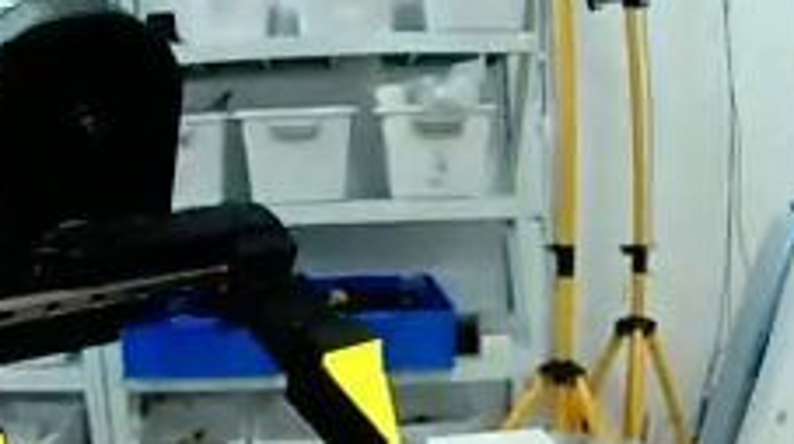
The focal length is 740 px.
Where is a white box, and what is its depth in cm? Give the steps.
Location: (302, 145)
Opposite edges: (246, 153), (348, 153)
Size in pixels = 348 - 246 = 102 px
Real size ≈ 25.1 cm
Distance = focal length × real size / size in pixels = 740 × 25.1 / 102 = 182.1 cm
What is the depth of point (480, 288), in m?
2.35
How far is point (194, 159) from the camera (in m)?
1.85
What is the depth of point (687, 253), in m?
2.30
